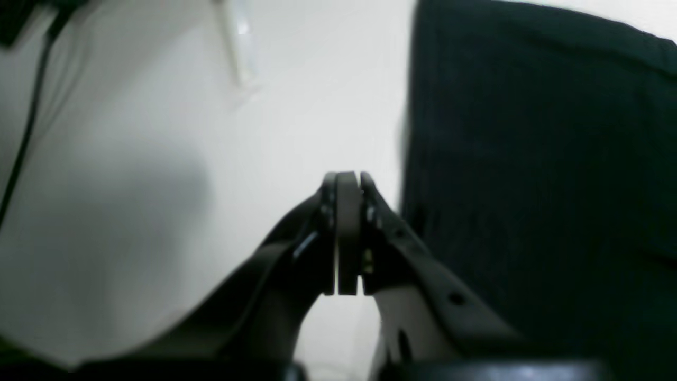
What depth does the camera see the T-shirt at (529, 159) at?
The camera is 8.5 inches from the T-shirt at (529, 159).
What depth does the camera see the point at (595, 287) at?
The camera is 7.8 inches from the point at (595, 287).
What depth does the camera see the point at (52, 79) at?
The camera is 10.3 inches from the point at (52, 79).
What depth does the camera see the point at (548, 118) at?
The camera is 8.7 inches from the point at (548, 118).
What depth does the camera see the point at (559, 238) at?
The camera is 8.1 inches from the point at (559, 238).
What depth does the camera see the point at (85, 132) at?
The camera is 9.8 inches from the point at (85, 132).
